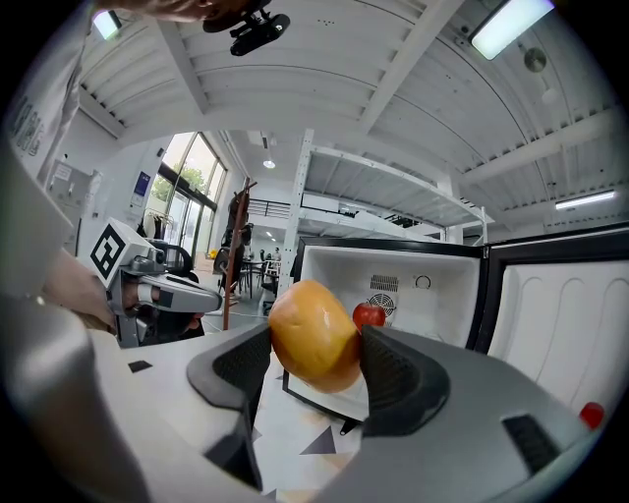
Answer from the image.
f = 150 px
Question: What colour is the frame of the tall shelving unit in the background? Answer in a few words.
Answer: White.

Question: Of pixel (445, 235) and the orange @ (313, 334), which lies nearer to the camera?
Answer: The orange @ (313, 334)

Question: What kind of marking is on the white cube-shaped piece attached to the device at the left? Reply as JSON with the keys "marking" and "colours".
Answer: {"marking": "square fiducial-style tag", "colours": ["black", "white"]}

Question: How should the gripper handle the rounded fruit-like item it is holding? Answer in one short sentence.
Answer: Hold it around its sides with gentle, steady pressure so it neither slips nor gets bruised.

